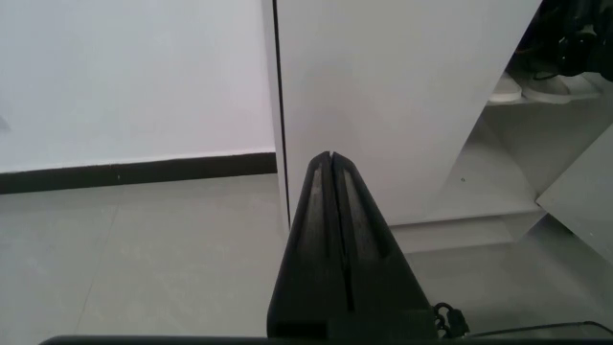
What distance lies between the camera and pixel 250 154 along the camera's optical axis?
621 millimetres

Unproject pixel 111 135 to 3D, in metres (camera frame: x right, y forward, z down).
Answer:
(-0.349, 0.559, -0.072)

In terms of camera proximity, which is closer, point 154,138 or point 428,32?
point 428,32

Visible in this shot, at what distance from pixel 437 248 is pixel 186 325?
0.452 m

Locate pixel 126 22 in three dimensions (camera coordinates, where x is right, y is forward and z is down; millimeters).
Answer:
(-248, 431, -214)

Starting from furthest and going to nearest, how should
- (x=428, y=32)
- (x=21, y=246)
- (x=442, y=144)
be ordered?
1. (x=21, y=246)
2. (x=442, y=144)
3. (x=428, y=32)

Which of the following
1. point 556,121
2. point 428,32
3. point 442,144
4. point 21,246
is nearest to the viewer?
point 428,32

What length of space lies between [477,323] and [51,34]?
780 mm

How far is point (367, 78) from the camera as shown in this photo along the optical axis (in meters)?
0.272

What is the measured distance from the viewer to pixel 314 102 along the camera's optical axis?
0.927 ft

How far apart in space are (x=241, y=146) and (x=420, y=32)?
42.5 centimetres

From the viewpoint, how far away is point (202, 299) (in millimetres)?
514

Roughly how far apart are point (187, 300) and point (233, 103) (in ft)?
1.121

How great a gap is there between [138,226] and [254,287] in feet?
0.839

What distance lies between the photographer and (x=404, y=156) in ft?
1.164

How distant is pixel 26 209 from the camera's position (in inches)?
23.89

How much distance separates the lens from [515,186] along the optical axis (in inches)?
20.06

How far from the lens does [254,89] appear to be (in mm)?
523

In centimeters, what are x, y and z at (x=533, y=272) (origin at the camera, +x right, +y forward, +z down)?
(41.7, 55.2, 17.6)

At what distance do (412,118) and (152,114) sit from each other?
438mm

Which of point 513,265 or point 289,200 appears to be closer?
point 289,200

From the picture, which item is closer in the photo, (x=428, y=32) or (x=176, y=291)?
(x=428, y=32)

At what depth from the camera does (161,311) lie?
502 millimetres
